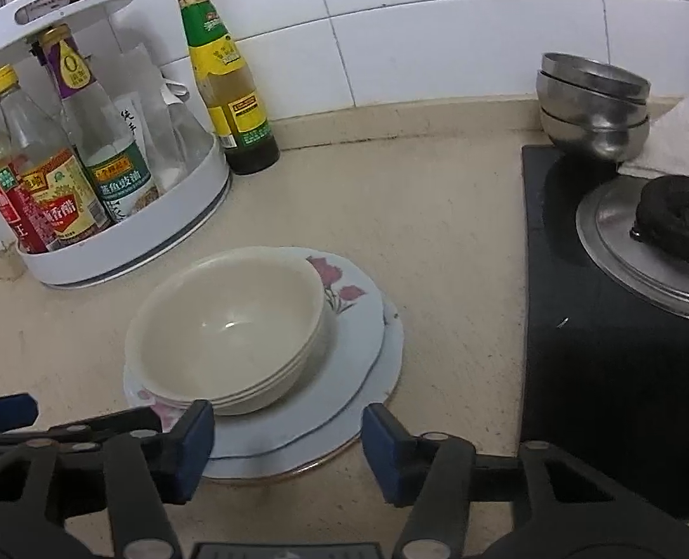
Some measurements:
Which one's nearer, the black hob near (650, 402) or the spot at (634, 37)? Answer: The black hob near (650, 402).
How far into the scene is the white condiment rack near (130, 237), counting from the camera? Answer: 453 millimeters.
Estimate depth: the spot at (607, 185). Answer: 383 millimeters.
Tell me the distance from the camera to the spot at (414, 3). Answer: 476 millimeters.
